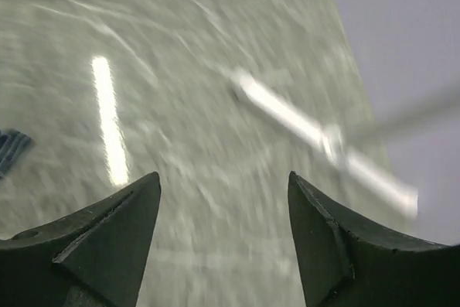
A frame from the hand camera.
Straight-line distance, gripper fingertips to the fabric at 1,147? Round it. ~27 cm
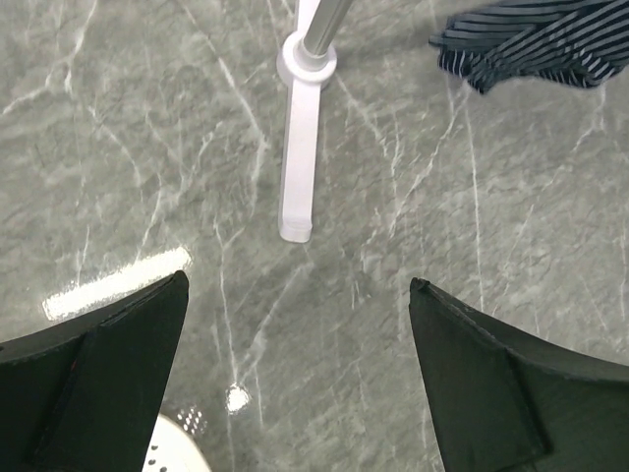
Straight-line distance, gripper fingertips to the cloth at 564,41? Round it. ~28 cm
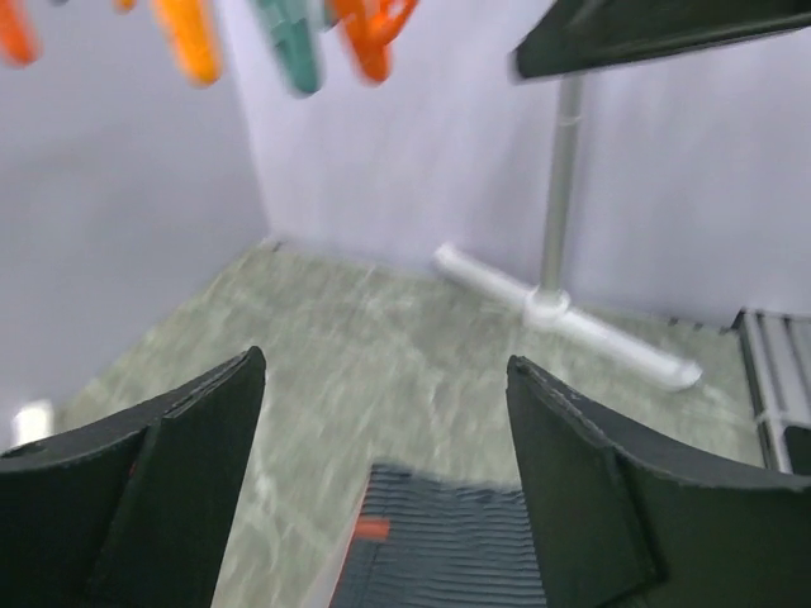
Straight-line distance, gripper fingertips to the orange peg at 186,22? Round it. ~18 cm
